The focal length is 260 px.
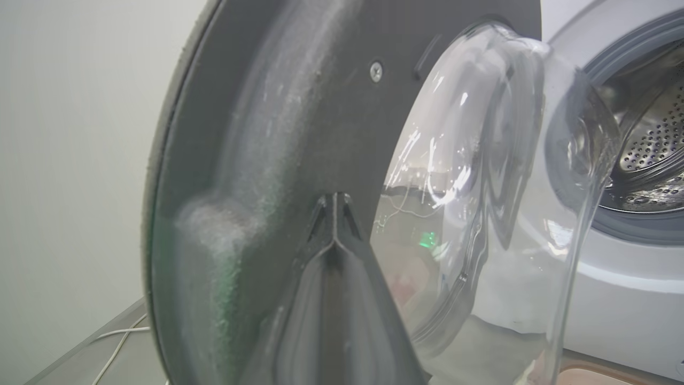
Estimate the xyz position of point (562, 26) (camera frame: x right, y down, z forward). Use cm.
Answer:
(29.8, -20.8, 33.4)

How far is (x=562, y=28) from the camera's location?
33.5 cm

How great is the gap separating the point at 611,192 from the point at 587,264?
13.6 centimetres

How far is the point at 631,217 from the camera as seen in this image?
1.360ft

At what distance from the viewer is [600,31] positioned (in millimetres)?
328

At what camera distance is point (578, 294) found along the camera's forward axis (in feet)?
1.519

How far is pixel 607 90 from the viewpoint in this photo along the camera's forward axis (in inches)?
13.72

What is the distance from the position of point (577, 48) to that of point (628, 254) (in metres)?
0.349

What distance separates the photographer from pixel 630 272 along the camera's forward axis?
0.420 meters

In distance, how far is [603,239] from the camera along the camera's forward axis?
0.424 metres

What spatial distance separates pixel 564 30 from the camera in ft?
1.103

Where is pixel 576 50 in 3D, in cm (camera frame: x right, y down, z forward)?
(32.9, -18.4, 34.9)

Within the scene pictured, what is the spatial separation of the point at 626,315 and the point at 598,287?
77mm

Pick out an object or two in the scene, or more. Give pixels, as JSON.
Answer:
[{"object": "door", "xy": [267, 133]}, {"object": "white cable", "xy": [127, 330]}]
